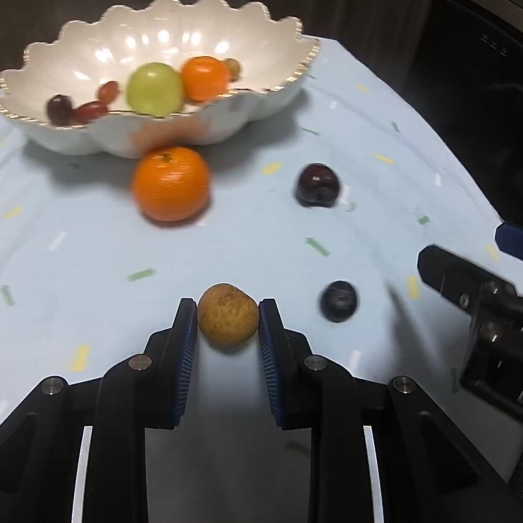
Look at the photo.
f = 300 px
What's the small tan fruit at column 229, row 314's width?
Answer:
25 millimetres
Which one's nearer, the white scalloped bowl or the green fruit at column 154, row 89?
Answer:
the green fruit
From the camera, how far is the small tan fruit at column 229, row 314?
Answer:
110 millimetres
